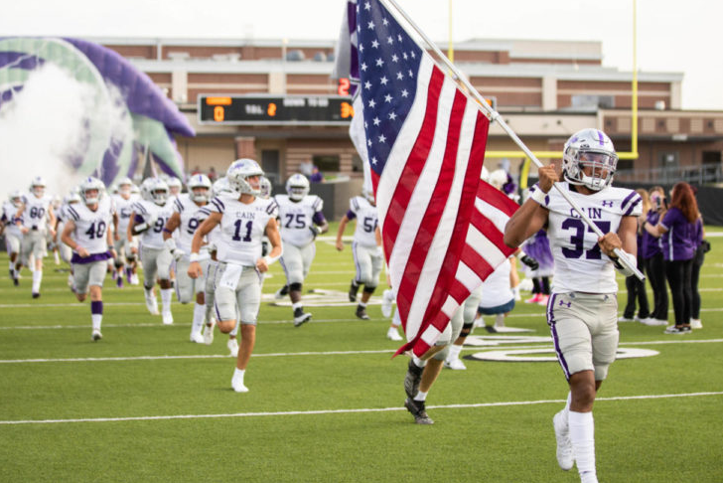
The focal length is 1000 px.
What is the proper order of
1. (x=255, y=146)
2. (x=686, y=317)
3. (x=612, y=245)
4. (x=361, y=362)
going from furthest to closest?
(x=255, y=146) → (x=686, y=317) → (x=361, y=362) → (x=612, y=245)

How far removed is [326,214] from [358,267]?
88.1ft

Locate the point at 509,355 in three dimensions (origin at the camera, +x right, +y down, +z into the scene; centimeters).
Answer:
(157, 120, 1054)

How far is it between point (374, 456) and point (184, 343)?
5913mm

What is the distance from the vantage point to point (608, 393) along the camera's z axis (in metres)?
8.39

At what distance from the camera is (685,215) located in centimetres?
1189

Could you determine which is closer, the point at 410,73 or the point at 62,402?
the point at 410,73

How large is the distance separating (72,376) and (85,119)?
81.3ft

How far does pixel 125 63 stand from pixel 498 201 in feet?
97.9

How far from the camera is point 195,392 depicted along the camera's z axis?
28.8ft

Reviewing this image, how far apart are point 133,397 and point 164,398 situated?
274mm

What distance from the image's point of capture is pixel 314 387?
8959 millimetres

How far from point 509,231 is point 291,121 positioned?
37.6 m

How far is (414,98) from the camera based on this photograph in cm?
611

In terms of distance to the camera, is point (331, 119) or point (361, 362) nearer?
point (361, 362)

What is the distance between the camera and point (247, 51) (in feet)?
224

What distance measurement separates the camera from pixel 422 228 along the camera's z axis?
5.89 metres

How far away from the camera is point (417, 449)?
6.60 m

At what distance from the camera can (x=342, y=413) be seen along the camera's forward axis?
7797mm

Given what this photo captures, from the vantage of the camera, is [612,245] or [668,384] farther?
[668,384]

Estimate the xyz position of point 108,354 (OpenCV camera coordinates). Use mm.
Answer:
(-2778, 1240, 11072)

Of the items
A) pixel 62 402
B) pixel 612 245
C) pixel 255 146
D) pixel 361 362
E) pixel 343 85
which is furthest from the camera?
pixel 255 146

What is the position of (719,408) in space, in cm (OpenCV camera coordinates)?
(279, 130, 773)
